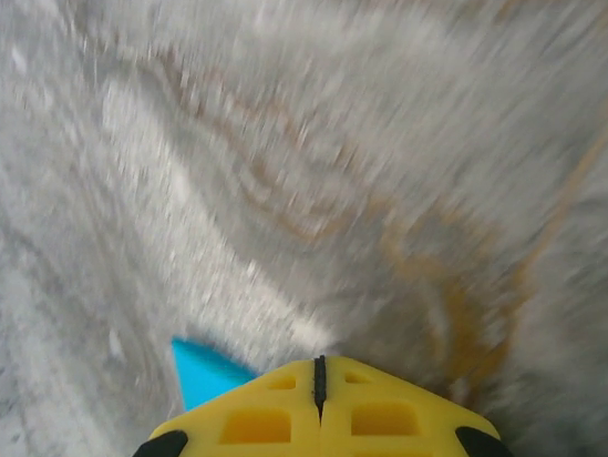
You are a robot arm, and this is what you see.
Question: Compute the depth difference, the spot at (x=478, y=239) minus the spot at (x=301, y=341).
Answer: -39 mm

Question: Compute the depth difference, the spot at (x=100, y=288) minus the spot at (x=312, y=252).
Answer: 130 mm

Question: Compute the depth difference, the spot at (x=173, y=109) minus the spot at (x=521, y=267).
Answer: 67 mm

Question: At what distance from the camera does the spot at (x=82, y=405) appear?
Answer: 318 mm

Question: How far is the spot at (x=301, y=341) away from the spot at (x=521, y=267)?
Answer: 57 mm

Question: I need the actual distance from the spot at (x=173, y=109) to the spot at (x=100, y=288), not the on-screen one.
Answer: 134 mm

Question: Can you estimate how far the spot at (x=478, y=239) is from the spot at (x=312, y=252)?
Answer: 38 mm

